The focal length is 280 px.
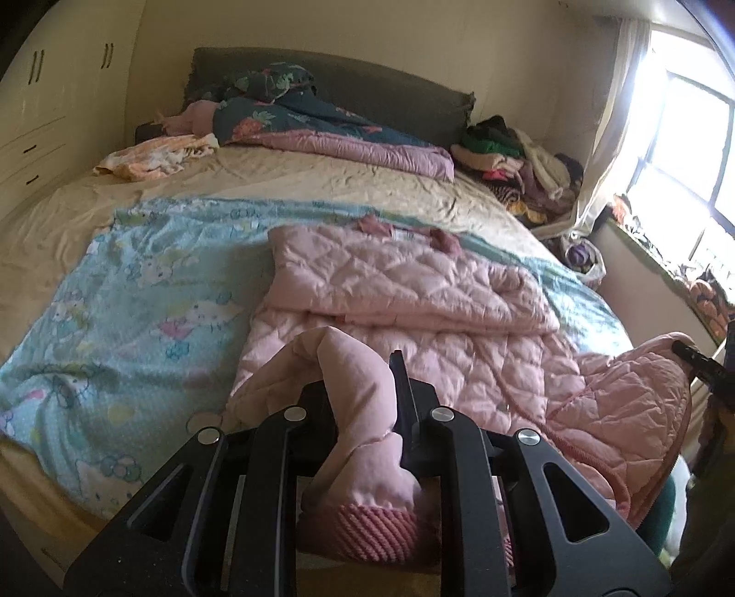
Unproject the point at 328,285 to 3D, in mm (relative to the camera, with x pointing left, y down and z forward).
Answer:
(47, -8, 340)

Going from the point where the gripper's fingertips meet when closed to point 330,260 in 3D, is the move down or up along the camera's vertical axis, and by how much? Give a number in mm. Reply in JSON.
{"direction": "up", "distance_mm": 79}

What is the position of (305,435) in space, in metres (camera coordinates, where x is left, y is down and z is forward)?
(0.018, 0.041, 0.072)

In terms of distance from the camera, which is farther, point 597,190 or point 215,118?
point 597,190

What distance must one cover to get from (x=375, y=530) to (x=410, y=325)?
12.71 inches

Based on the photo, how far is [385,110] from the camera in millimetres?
1710

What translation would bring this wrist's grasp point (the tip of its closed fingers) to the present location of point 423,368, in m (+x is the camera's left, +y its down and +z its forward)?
(-0.064, 0.050, 0.178)

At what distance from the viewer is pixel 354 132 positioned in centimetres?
122.7

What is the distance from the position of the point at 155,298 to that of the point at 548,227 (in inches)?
82.43

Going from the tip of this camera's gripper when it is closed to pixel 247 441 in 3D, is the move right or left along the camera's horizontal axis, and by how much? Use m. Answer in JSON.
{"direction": "left", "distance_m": 0.034}

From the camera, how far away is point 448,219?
0.876 m

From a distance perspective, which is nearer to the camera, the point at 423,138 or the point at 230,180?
the point at 230,180

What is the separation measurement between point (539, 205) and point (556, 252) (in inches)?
15.22

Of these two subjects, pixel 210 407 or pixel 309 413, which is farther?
pixel 210 407

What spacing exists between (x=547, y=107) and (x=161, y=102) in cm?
345.2

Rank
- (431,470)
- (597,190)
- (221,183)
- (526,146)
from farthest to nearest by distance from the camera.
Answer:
(526,146), (597,190), (221,183), (431,470)

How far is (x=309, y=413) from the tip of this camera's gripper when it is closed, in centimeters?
5.4

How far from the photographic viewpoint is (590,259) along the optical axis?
143.5 cm

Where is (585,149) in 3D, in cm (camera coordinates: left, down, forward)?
(-175.3, -115.8, 155.0)

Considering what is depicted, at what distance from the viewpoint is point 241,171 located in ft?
2.642

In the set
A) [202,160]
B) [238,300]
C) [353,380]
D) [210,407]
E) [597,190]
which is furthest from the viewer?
[597,190]

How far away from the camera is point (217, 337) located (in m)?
0.296

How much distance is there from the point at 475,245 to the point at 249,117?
1.120m

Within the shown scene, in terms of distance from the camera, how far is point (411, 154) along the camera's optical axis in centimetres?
126.7

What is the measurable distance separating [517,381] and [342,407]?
1.085 ft

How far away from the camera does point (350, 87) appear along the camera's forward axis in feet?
5.226

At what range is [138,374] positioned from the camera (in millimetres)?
212
